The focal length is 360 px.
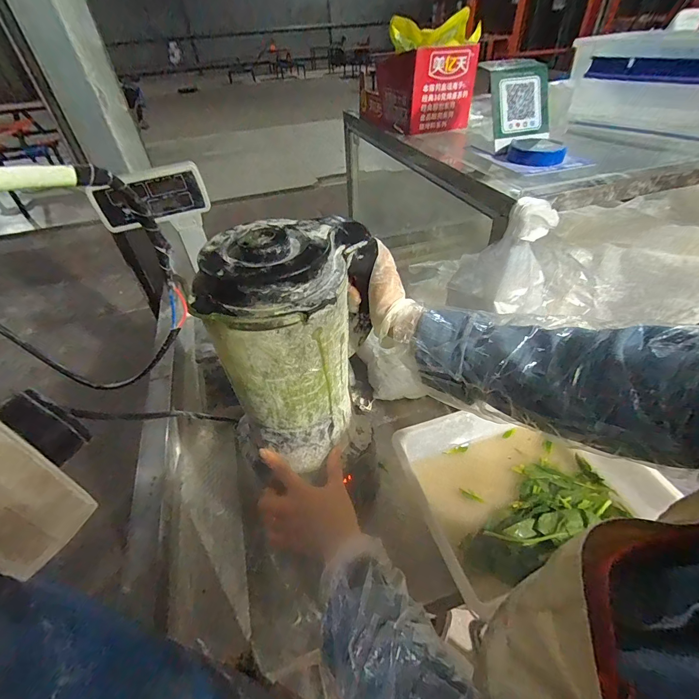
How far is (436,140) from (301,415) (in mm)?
582

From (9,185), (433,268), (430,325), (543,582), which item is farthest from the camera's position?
(433,268)

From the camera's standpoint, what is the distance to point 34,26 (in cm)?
75.0

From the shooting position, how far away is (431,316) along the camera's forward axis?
38.9cm

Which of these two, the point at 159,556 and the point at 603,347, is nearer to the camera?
the point at 603,347

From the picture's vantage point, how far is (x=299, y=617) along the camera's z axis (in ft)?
1.662

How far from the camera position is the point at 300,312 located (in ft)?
0.972

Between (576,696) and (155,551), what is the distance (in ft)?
1.837

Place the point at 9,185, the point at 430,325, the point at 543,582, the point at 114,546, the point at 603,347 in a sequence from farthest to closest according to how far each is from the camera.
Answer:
the point at 114,546, the point at 430,325, the point at 603,347, the point at 543,582, the point at 9,185

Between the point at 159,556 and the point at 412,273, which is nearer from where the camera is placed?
the point at 159,556

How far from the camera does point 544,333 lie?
0.326m

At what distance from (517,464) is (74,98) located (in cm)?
124.7

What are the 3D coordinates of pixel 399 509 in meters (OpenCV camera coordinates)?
(0.085, 0.274, 0.606)

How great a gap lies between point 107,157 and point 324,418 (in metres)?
0.972

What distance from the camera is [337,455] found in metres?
0.451

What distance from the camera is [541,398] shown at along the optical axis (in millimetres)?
296

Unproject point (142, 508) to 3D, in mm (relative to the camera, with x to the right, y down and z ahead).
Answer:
(-334, 255, 572)

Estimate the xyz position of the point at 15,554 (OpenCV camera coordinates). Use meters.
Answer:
(-0.112, 0.069, 0.119)

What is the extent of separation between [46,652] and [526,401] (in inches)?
12.63

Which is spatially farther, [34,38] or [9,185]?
[34,38]

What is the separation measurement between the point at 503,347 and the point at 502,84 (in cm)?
44.6

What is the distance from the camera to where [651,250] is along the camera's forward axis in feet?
3.012

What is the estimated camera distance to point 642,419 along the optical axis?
0.246 metres
